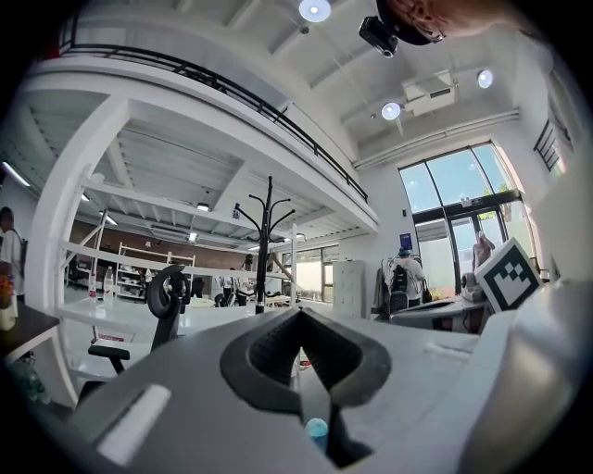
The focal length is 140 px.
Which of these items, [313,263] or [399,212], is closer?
[399,212]

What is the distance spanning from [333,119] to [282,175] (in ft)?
11.314

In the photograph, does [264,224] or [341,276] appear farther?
[341,276]

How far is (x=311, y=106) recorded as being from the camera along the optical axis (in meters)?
2.808

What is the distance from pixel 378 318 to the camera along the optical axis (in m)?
2.856

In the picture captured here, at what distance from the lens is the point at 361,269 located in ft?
11.847

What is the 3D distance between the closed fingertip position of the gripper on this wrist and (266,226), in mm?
742

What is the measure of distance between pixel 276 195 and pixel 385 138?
168.60 inches

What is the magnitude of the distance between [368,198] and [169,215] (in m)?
4.657

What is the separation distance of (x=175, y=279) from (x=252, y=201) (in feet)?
8.339

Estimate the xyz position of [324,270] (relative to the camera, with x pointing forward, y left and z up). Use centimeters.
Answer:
(514.0, -101.8, -130.8)

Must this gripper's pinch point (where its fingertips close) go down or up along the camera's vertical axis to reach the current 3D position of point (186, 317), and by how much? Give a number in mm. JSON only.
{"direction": "down", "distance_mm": 638}

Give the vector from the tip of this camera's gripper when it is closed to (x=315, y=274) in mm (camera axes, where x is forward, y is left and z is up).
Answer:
(5209, -682, -1442)

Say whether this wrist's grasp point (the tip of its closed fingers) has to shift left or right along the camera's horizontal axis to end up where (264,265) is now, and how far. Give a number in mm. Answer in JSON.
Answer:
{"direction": "left", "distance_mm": 196}

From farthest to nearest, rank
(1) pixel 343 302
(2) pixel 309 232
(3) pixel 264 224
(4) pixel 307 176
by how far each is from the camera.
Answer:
1. (2) pixel 309 232
2. (1) pixel 343 302
3. (4) pixel 307 176
4. (3) pixel 264 224

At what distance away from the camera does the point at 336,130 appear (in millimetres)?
3481

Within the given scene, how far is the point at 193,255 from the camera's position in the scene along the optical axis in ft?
13.388

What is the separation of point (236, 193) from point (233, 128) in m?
1.465

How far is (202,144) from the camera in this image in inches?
53.11

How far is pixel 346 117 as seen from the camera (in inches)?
132.59

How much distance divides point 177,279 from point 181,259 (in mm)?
4948

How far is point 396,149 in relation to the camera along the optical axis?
3.240m

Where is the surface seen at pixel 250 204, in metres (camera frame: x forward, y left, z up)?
(2.849, 1.004, 0.688)

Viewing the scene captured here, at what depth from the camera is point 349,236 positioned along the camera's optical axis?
13.890 feet

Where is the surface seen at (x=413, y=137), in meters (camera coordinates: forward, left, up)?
(2.908, -3.442, 2.948)

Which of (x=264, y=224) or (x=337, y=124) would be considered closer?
(x=264, y=224)

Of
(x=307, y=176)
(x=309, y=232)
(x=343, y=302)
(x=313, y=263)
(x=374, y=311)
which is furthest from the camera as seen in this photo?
(x=313, y=263)
